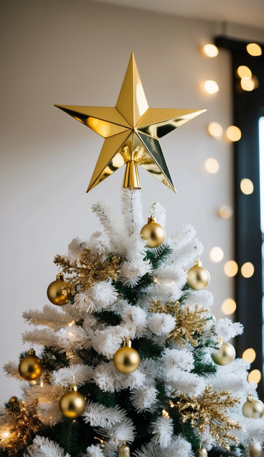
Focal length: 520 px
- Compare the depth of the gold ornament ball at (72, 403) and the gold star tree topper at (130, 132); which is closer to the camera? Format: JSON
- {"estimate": "gold ornament ball"}
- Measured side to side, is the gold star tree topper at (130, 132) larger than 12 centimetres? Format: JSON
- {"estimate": true}
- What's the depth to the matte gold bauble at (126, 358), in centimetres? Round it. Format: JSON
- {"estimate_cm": 85}
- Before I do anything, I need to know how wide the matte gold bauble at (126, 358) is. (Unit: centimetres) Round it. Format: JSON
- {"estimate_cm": 4}
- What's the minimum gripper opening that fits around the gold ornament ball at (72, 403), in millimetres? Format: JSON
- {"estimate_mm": 44}
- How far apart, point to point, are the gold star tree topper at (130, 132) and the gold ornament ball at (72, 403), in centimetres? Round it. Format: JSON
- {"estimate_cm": 51}
